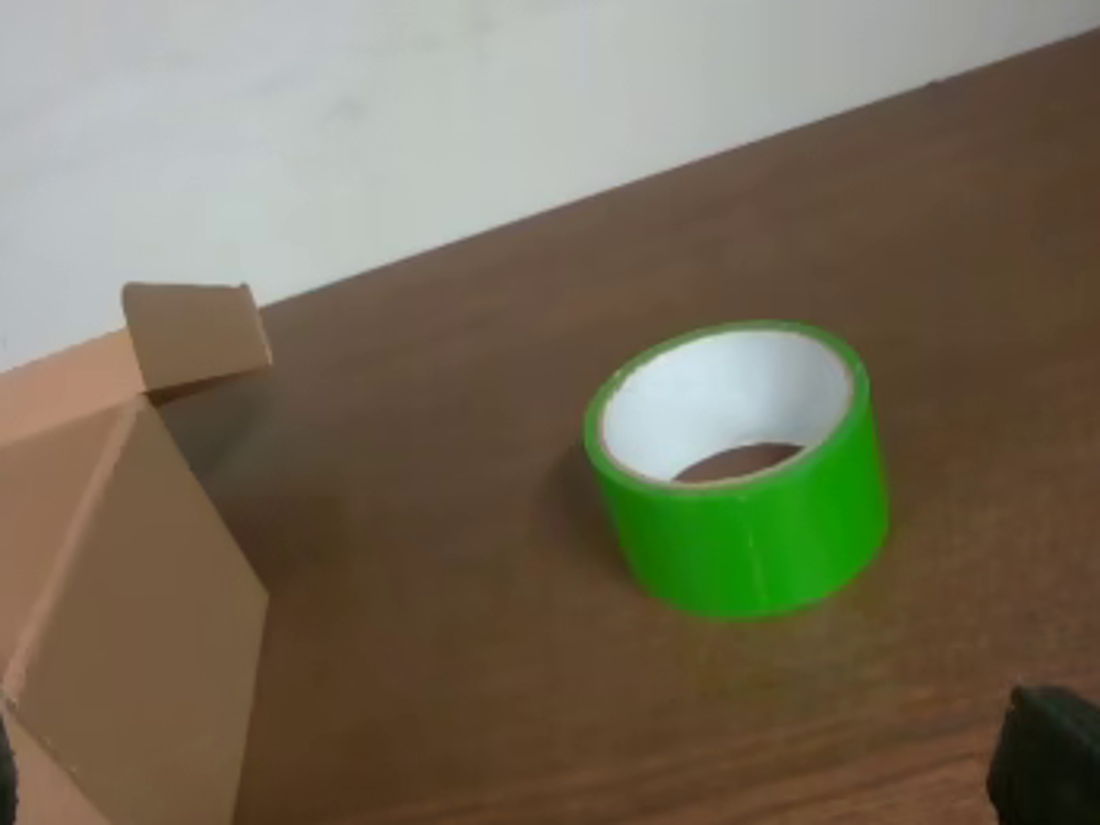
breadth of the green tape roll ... 8.0 centimeters
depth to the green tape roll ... 29.5 centimeters
